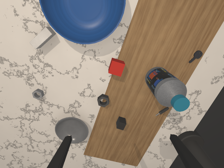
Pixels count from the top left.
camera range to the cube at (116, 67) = 33 cm
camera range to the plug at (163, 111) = 42 cm
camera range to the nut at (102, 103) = 40 cm
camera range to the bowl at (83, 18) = 32 cm
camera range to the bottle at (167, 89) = 27 cm
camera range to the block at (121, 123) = 40 cm
